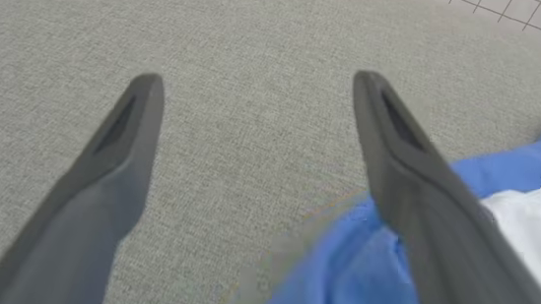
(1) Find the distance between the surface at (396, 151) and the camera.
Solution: 8.7 cm.
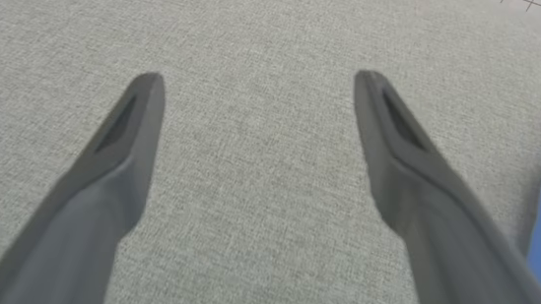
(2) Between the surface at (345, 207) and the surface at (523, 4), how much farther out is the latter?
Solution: 65.7 cm.
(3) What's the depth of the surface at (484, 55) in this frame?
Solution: 33.5 cm.
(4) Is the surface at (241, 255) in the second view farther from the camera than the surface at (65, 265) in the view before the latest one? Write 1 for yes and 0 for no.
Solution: 1
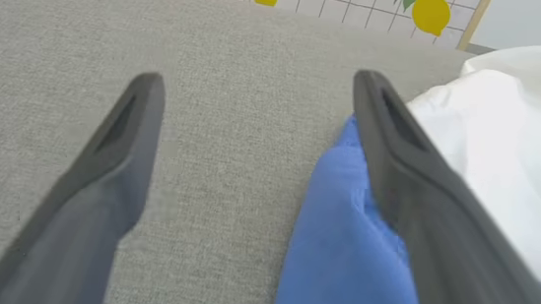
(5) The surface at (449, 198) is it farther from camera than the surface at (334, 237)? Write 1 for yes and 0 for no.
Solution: 0
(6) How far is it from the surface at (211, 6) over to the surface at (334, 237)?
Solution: 27.9 cm.
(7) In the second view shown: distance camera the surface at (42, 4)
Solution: 28.8 cm.
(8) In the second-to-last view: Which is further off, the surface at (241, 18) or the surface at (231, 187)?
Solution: The surface at (241, 18).
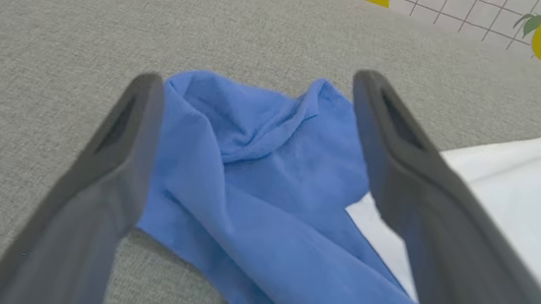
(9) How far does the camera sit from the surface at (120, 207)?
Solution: 8.3 cm.
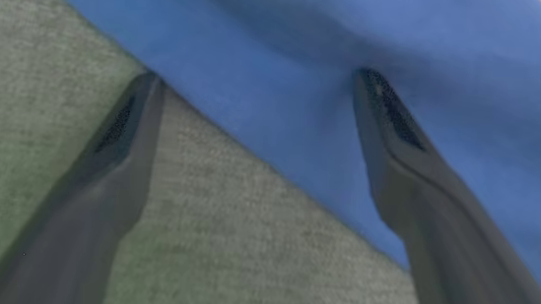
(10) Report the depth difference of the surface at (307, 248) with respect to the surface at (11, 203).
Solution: 2.3 cm.
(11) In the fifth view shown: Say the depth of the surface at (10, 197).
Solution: 9.3 cm.
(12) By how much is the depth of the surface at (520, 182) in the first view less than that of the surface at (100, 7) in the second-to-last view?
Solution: 5.8 cm.
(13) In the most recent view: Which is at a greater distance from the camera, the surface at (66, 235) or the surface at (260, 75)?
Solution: The surface at (260, 75).
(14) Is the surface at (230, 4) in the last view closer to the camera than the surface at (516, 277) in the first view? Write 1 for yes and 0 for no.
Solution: 0
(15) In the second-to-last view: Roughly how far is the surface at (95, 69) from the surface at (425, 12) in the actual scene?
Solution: 80.0 cm.
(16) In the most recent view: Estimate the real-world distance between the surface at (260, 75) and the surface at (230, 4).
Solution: 1.7 cm.
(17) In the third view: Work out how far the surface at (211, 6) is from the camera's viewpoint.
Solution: 41.2 cm.
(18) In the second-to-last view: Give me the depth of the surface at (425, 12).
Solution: 92.4 cm.
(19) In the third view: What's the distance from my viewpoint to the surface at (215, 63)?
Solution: 32.9 cm.
